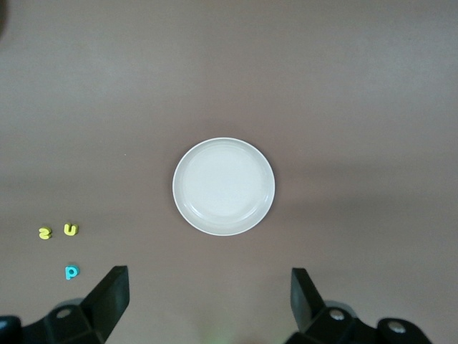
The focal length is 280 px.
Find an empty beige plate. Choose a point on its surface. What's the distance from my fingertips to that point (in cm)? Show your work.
Where the fingertips would meet: at (212, 274), depth ≈ 16.4 cm
Empty beige plate: at (224, 186), depth ≈ 55.9 cm
Ahead = object depth − fingertip depth = 55.9 − 16.4 = 39.5 cm
Right of the fingertips ≈ -0.2 cm
Down from the fingertips ≈ -3.2 cm
Straight-line distance = √(ahead² + right² + down²) = √(39.5² + (-0.2)² + (-3.2)²) = 39.6 cm
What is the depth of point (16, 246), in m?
0.591
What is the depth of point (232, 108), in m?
0.527
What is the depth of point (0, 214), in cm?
57.2
